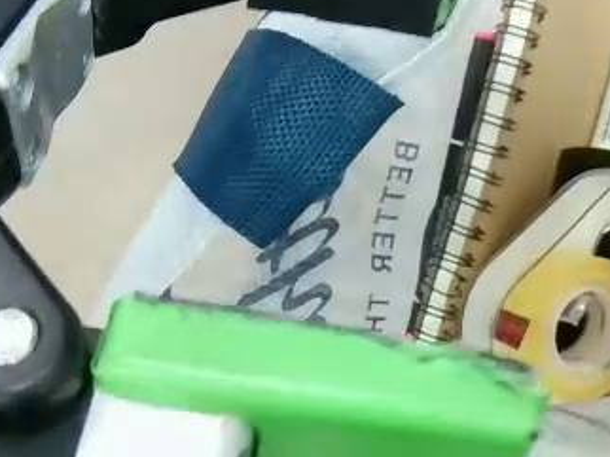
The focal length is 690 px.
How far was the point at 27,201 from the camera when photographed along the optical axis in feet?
1.356

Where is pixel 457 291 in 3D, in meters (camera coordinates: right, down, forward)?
(0.051, 0.020, 0.223)

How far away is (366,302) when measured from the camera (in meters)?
0.230

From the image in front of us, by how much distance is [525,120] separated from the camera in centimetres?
21.4

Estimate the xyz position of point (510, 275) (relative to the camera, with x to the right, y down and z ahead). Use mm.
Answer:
(69, 15, 224)

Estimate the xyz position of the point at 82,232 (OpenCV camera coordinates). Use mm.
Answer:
(-135, 0, 402)

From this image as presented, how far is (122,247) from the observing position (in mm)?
394

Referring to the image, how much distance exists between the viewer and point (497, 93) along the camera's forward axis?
209 mm

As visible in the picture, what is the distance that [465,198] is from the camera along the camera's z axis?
0.712 feet

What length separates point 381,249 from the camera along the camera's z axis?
229 millimetres

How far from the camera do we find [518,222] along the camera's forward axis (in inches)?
8.90

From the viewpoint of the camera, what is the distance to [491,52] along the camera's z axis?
21.0cm
